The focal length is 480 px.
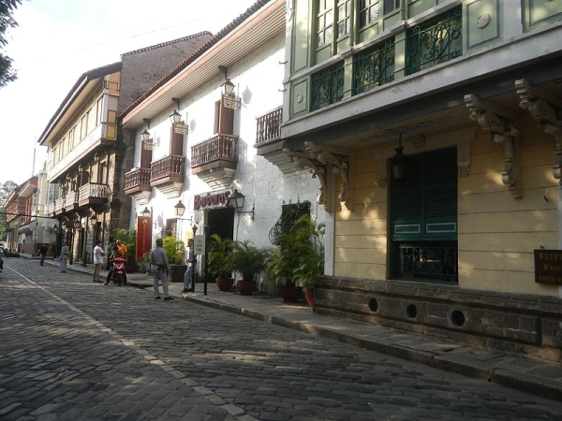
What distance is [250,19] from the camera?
45.1ft

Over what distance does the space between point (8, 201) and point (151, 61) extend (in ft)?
179

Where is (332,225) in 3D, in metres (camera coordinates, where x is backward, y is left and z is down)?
(-10.16, -1.07, 0.32)

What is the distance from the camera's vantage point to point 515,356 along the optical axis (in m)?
6.25

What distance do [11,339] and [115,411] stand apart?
385cm

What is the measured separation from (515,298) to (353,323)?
10.1 feet

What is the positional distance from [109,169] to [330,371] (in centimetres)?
2351

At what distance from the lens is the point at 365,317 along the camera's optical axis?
29.0ft

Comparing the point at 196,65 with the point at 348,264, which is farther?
the point at 196,65

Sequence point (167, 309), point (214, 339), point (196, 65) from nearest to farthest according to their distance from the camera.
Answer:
point (214, 339), point (167, 309), point (196, 65)

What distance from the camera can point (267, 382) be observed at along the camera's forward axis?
5.02 m

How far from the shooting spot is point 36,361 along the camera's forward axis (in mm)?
5609

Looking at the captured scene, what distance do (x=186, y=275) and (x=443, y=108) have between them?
933cm

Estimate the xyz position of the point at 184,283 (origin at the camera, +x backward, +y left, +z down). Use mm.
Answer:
(-13922, 2760, 2114)

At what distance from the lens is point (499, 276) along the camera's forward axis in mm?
6863

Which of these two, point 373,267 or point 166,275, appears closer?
point 373,267

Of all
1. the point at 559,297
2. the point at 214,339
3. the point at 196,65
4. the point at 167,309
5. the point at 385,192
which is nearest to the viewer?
the point at 559,297

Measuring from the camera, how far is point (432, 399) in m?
4.74

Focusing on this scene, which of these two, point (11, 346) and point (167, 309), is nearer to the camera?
point (11, 346)

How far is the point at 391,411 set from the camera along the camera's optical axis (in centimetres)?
425

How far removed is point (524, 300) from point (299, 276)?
521 centimetres

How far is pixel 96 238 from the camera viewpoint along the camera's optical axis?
28.4m

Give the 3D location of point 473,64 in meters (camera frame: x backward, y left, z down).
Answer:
(-6.36, -2.53, -1.93)
